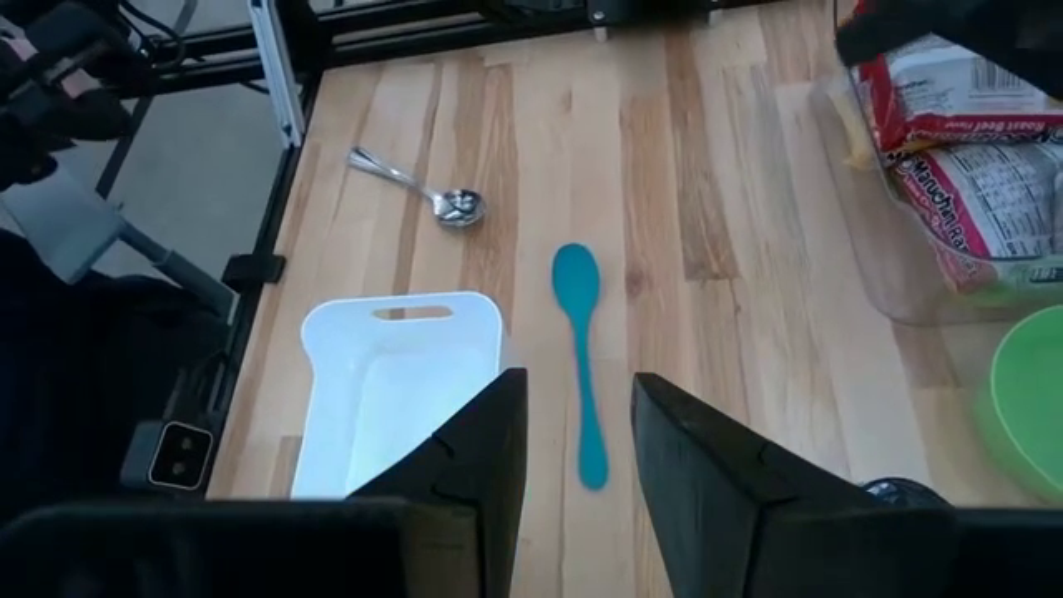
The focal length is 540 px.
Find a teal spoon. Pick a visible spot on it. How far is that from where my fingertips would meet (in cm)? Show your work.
Where the fingertips would meet: at (583, 391), depth ≈ 10.9 cm
Teal spoon: at (580, 359), depth ≈ 39.2 cm
Ahead = object depth - fingertip depth = 39.2 - 10.9 = 28.3 cm
Right of the fingertips ≈ 2.5 cm
Down from the fingertips ≈ 2.5 cm
Total distance = sqrt(ahead^2 + right^2 + down^2) = sqrt(28.3^2 + 2.5^2 + 2.5^2) = 28.5 cm
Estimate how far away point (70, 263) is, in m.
0.659
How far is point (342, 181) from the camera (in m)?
0.519
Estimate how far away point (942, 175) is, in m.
0.349
